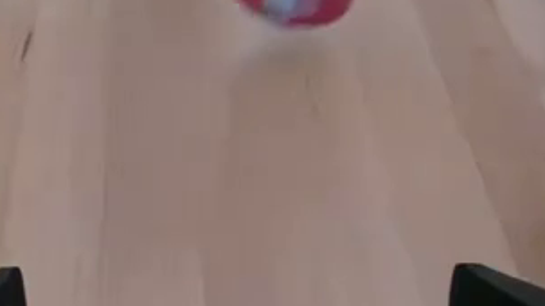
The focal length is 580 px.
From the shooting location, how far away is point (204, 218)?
27.0cm

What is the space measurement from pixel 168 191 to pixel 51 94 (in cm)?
9.4

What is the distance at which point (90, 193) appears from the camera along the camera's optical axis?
27.3 cm

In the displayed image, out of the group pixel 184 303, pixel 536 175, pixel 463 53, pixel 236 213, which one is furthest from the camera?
pixel 463 53

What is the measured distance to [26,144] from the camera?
0.288 meters

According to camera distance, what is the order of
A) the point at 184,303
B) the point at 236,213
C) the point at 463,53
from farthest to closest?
the point at 463,53 → the point at 236,213 → the point at 184,303

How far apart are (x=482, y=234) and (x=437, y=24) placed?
0.144 meters

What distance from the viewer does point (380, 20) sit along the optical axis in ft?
1.201

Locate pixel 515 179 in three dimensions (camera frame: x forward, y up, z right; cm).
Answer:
(30.0, -1.3, 11.5)

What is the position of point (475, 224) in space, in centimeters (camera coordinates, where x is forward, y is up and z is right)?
(28.1, -3.3, 9.2)

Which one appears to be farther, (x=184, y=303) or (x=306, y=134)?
(x=306, y=134)

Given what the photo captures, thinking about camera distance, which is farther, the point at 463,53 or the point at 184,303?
the point at 463,53

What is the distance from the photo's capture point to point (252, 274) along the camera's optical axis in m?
0.254

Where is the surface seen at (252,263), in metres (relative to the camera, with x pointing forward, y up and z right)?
(0.258, -0.049, -0.009)

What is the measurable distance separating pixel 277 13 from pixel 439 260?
0.483 feet

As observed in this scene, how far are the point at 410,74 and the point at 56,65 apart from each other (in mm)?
200

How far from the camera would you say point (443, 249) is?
27.2 cm

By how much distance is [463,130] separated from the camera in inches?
12.48

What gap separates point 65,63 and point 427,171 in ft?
0.674

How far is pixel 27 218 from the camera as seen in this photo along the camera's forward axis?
261mm

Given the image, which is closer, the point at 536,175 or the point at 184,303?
the point at 184,303

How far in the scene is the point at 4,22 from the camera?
34.4cm

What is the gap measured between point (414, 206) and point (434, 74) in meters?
0.091
